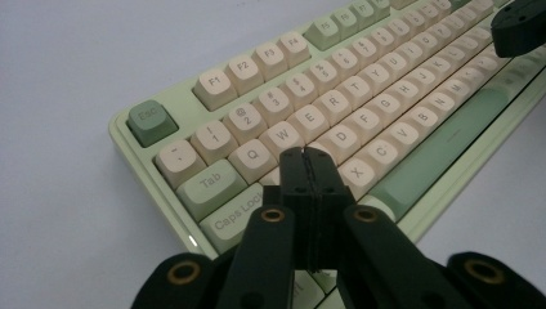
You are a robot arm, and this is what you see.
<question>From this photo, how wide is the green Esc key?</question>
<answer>1.8 cm</answer>
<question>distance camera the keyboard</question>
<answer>16.8 cm</answer>
